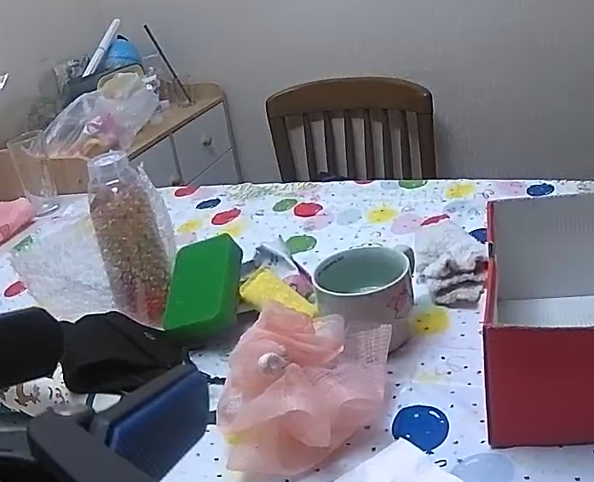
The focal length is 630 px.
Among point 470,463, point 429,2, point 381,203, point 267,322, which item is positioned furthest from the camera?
point 429,2

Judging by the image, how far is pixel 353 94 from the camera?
1518 millimetres

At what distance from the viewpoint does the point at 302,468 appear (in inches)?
17.21

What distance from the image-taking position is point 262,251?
0.693 meters

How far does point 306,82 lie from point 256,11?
8.87 inches

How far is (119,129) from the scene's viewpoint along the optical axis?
1310mm

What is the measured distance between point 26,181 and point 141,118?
32.4 centimetres

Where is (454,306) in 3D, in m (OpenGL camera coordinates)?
(0.152, -0.064, -0.602)

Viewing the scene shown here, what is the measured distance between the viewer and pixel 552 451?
40.3 centimetres

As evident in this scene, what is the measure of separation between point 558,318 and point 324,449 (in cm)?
25.5

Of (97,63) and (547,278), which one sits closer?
(547,278)

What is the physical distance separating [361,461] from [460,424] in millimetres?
80

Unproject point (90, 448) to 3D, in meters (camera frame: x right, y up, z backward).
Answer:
(-0.029, -0.028, -0.082)

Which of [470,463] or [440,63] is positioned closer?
[470,463]

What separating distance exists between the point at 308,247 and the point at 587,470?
47.0cm

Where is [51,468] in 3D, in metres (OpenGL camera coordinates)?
(-0.035, -0.031, -0.081)

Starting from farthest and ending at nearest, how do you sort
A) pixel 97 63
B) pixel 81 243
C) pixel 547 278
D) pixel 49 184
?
pixel 97 63 → pixel 49 184 → pixel 81 243 → pixel 547 278

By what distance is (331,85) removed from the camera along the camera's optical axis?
153.3cm

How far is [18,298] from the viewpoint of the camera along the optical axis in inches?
31.90

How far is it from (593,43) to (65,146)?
3.911 feet

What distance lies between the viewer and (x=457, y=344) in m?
0.545

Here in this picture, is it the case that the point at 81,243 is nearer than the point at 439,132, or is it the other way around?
the point at 81,243

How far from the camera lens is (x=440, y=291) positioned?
61.2 cm
